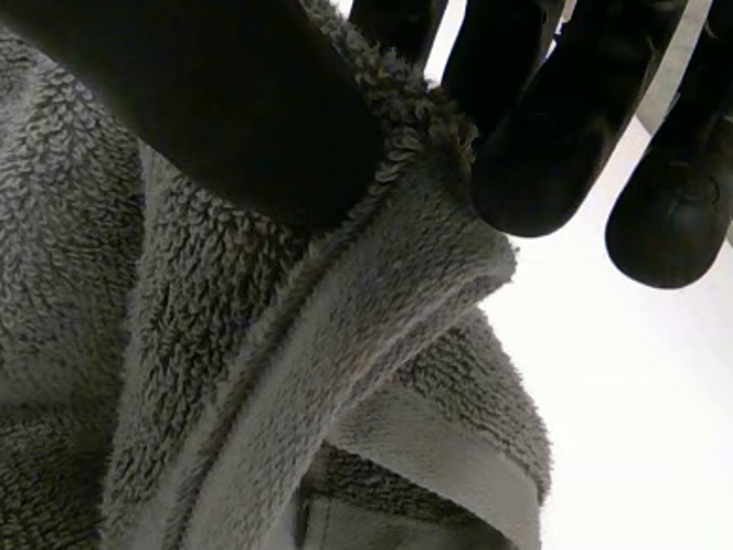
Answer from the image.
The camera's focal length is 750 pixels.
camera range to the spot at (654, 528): 0.328 m
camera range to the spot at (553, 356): 0.356 m
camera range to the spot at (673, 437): 0.382 m
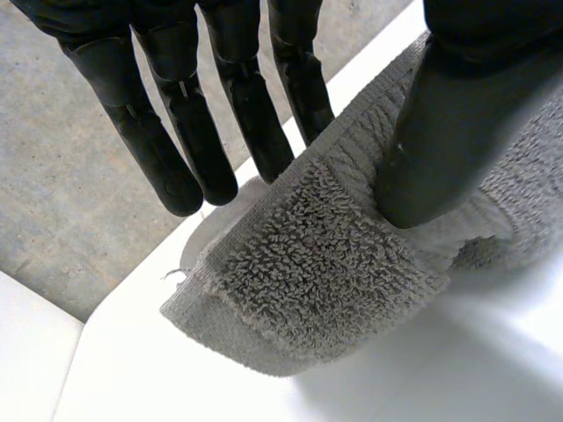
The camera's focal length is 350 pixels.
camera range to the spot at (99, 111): 0.559 m
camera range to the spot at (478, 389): 0.150 m
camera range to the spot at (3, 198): 0.540 m
